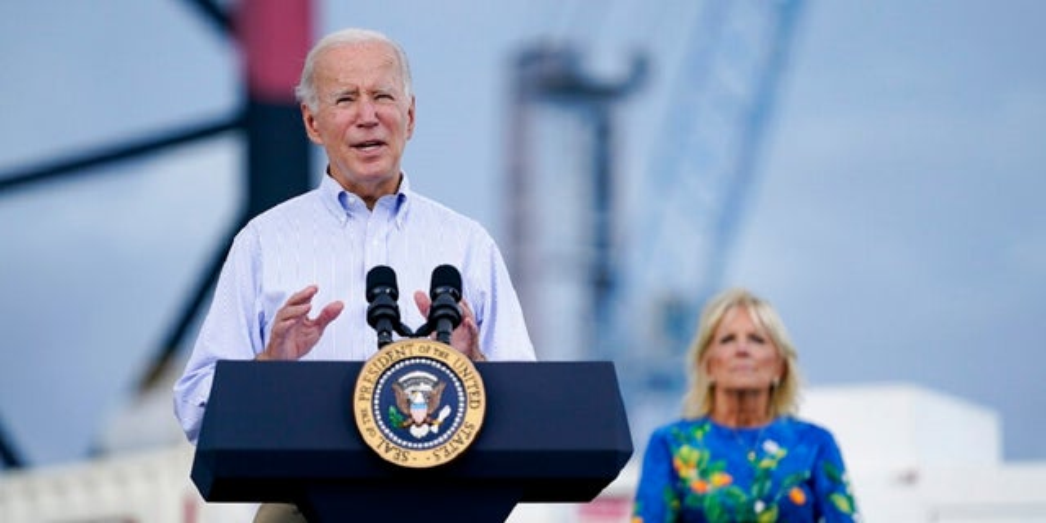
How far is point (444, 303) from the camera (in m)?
8.930
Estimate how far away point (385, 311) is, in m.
8.930
